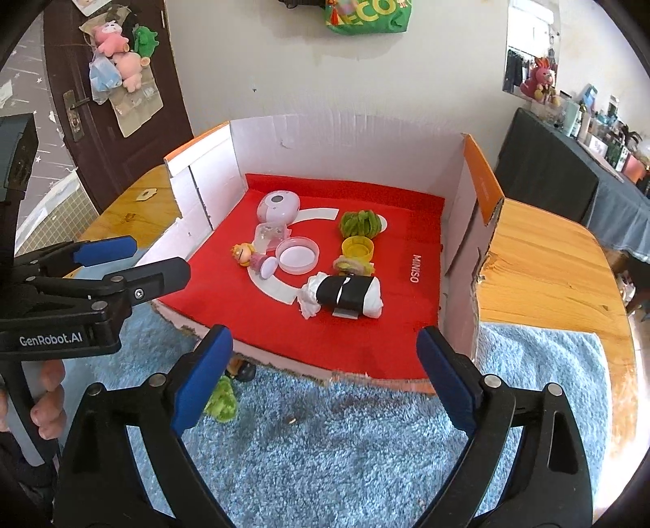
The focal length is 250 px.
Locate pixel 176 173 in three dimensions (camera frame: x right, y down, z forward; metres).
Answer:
(-0.147, -0.087, 0.210)

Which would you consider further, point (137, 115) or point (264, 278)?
point (137, 115)

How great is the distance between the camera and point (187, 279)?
0.427 ft

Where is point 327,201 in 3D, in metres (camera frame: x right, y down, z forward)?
(0.006, -0.071, 0.301)

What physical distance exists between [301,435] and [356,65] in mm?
1248

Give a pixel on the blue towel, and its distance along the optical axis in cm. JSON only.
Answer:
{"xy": [345, 447], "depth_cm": 12.9}

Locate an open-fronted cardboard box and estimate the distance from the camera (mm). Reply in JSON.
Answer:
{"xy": [345, 146], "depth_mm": 254}

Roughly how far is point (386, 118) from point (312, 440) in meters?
0.282

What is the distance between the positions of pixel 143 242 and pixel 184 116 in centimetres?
143.5

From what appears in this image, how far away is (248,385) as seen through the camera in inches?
6.48

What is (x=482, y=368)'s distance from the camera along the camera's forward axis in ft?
0.489

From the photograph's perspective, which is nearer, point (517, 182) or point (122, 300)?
point (122, 300)

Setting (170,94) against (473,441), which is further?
(170,94)

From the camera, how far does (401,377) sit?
0.150 metres

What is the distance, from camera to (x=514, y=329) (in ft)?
0.545

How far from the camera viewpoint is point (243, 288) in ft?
0.728

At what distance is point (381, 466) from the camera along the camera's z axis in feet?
0.386

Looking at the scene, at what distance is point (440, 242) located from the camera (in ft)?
0.793

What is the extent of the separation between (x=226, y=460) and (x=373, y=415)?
109mm
